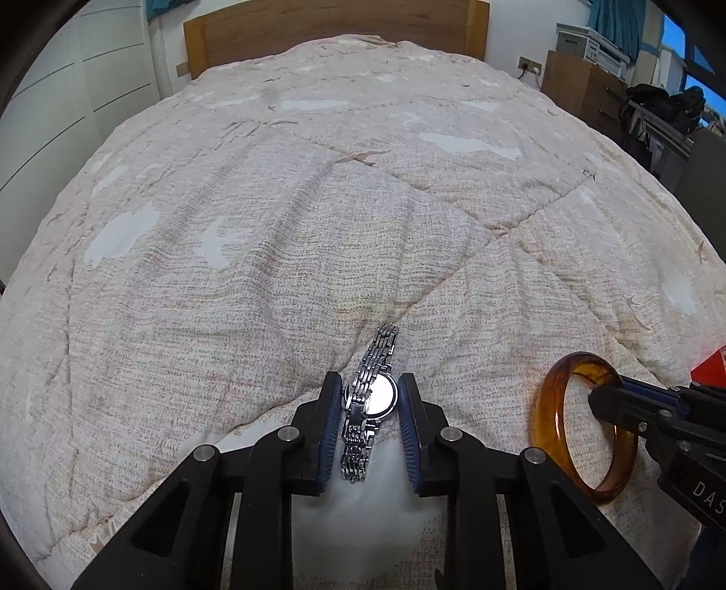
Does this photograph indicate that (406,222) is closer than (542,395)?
No

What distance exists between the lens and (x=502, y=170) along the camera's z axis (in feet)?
0.736

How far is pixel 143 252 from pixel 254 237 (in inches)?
3.77

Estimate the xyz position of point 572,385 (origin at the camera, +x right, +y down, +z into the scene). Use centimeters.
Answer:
(9.7, 3.6, 10.4)

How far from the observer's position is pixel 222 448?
87mm

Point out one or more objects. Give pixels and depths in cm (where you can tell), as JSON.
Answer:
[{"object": "quilt", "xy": [282, 226], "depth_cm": 15.8}, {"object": "silver watch", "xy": [370, 403], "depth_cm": 10.3}, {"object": "wooden headboard", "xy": [336, 27]}]

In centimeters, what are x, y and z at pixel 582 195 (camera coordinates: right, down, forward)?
(24.3, -12.9, 22.8)

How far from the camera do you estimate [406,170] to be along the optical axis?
0.210 metres

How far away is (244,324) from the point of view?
119 millimetres

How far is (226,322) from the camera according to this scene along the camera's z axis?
0.391ft

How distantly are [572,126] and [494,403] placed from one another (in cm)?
76.7

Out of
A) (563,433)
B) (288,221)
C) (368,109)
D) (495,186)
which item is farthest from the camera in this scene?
(368,109)

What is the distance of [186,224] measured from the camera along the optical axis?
16.4cm

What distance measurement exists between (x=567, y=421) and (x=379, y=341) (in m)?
0.095

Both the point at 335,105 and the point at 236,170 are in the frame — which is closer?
the point at 236,170

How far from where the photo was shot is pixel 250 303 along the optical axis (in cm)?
12.6

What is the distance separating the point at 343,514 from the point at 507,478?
5.7cm

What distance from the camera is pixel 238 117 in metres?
0.337
